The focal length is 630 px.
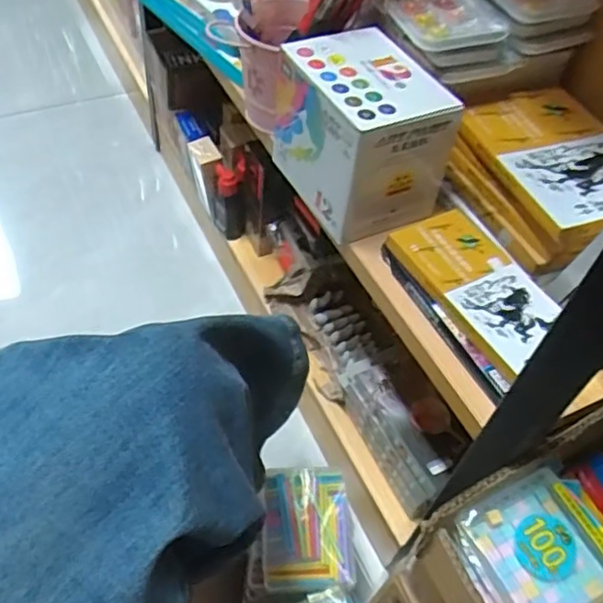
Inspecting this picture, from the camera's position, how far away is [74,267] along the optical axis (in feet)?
3.481

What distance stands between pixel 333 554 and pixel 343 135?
1.281ft

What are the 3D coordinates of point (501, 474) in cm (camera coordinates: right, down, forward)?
(14.8, 12.8, 46.3)

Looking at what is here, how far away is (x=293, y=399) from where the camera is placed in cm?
57.5

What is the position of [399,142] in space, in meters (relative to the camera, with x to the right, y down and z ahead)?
(0.085, -0.138, 0.546)

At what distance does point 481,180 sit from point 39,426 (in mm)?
465

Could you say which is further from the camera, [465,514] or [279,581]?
[279,581]

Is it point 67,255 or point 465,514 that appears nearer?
point 465,514

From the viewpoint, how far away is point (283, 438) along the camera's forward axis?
2.877 ft

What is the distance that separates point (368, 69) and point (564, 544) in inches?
16.99

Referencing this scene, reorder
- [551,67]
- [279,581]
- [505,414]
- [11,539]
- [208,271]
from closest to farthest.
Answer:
[11,539]
[505,414]
[279,581]
[551,67]
[208,271]

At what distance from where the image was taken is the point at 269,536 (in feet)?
2.007

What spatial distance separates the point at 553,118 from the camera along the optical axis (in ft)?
2.097

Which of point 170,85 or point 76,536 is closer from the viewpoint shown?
point 76,536

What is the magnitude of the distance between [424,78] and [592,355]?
1.012 feet

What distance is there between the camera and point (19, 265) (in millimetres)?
1044

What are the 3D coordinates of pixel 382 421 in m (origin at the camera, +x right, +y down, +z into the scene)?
(0.091, 0.135, 0.703)

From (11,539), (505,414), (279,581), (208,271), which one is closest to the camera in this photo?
(11,539)

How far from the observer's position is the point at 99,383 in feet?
1.126

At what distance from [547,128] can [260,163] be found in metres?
0.381

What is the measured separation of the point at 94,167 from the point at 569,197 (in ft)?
2.931

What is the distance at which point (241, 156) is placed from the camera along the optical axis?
3.014 ft

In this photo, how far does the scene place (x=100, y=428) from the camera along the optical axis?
331 millimetres
